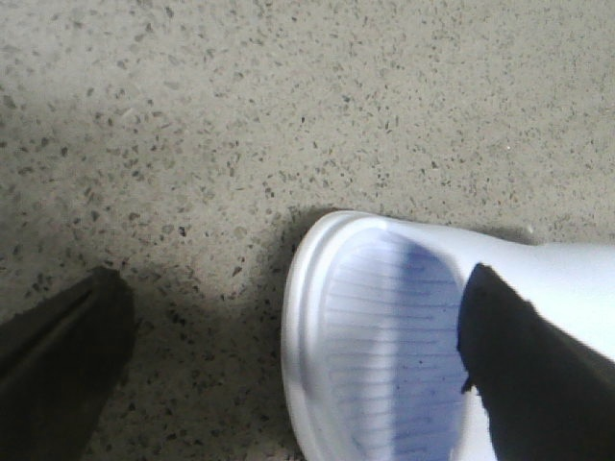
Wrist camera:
depth of point (x=26, y=251)
A: 12.0cm
B: 20.3cm
A: 12.0cm

How much greater is the camera distance to point (x=162, y=27) than to point (x=27, y=33) (cm)?
2.0cm

How far is point (x=339, y=347) from me, looking through this camera?
A: 49.3cm
B: 13.4cm
C: 25.7cm
B: 13.4cm

Point (x=159, y=338) — depth?
A: 6.4cm
B: 13.2cm
B: 13.2cm

What's the camera's distance to point (x=484, y=38)?
A: 46.8cm
B: 23.6cm
C: 183.8cm
D: 92.7cm
B: 23.6cm

